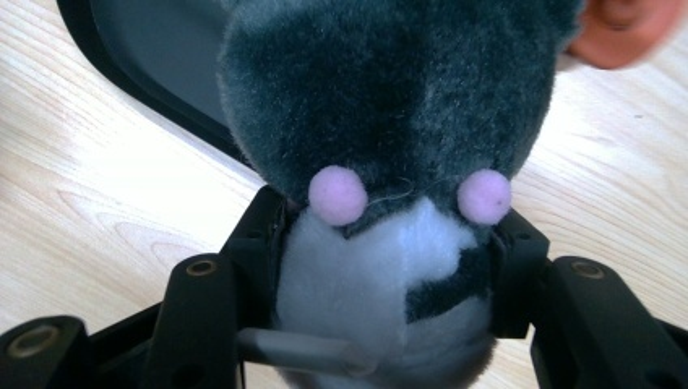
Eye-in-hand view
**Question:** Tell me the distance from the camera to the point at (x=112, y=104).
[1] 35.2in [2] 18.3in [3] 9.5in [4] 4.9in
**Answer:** 3

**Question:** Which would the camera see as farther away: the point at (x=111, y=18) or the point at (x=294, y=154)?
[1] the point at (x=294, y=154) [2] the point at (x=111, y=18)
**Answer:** 2

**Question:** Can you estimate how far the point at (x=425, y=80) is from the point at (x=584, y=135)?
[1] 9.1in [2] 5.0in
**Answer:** 1

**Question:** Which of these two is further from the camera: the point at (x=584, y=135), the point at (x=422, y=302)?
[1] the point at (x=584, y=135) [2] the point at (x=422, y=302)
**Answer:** 1

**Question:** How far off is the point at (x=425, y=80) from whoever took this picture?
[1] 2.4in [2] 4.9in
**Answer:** 1

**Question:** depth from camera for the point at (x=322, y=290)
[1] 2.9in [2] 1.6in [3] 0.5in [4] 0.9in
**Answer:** 1

